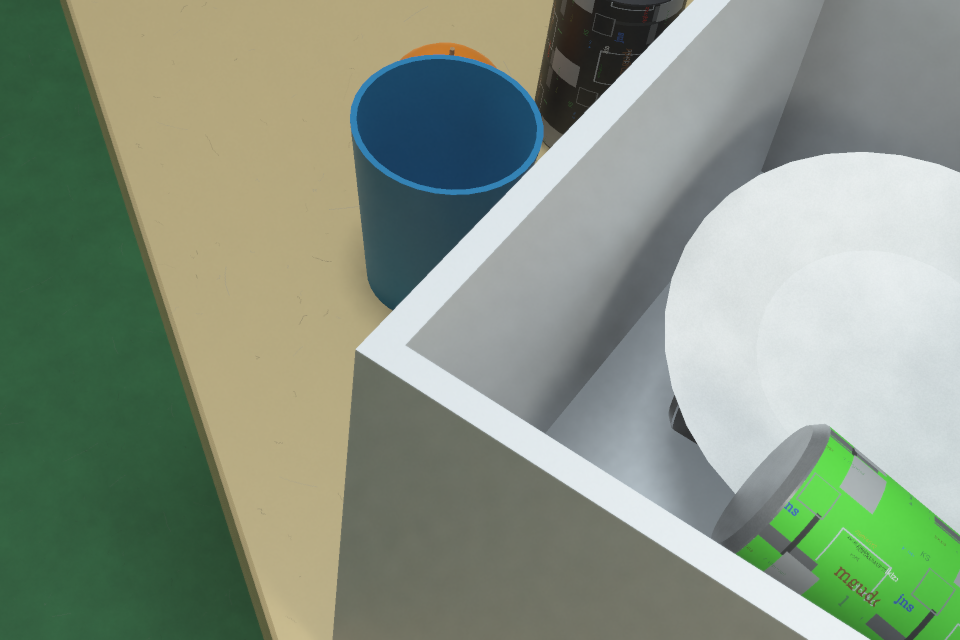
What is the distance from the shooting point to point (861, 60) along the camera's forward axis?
2.515 feet

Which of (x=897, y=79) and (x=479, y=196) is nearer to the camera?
(x=479, y=196)

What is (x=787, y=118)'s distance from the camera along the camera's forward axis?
818 mm

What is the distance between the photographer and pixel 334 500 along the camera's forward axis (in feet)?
2.301

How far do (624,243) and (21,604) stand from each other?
3.902 ft

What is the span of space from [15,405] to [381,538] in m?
1.356

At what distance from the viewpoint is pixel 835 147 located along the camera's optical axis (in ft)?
2.663

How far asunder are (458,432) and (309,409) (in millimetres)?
263

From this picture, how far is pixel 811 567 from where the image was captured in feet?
1.811

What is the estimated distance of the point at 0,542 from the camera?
5.594ft

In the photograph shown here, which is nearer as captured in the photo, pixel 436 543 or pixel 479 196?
pixel 436 543

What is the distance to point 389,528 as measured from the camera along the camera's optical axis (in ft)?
1.796

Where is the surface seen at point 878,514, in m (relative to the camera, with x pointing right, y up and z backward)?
(0.142, -0.069, -0.555)

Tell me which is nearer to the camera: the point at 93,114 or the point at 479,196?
the point at 479,196

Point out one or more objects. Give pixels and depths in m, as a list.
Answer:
- cup (434,147): 0.764 m

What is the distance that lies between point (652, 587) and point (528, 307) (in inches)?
5.88

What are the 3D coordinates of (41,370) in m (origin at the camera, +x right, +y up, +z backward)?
(-0.522, -0.060, -1.846)

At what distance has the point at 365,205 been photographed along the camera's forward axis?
2.356 ft
